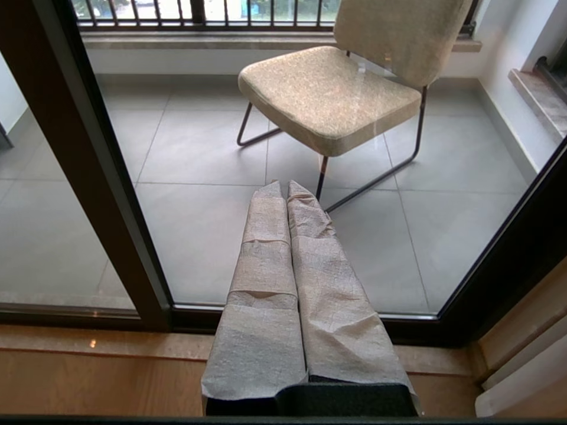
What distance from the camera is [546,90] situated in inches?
60.33

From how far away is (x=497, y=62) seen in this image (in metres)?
1.79

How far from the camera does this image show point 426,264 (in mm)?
1340

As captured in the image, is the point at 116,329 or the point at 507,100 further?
the point at 507,100

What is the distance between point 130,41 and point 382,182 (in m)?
1.37

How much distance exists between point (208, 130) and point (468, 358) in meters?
1.37

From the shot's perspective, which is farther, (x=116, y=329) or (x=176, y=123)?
(x=176, y=123)

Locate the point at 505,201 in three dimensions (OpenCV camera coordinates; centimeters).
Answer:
(83.4, -3.8, 152.5)

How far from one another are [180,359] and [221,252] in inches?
15.20

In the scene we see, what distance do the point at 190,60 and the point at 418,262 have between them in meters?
1.43

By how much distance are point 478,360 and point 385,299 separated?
0.29m

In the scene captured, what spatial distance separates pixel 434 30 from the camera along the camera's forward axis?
4.309 ft

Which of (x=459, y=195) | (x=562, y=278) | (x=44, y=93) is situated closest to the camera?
(x=44, y=93)

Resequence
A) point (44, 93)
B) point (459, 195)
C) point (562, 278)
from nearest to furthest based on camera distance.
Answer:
point (44, 93) < point (562, 278) < point (459, 195)

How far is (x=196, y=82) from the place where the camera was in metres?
2.00

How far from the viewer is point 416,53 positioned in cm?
138.8

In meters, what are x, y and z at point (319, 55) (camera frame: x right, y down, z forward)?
(0.143, -0.622, 1.575)

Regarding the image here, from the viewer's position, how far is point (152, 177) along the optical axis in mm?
1613

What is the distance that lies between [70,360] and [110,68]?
1.48 m

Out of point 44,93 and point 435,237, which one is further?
point 435,237

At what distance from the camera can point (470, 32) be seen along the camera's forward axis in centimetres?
192.8

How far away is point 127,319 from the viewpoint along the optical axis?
3.785ft

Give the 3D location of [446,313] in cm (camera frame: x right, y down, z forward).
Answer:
(44.9, 28.3, 109.8)
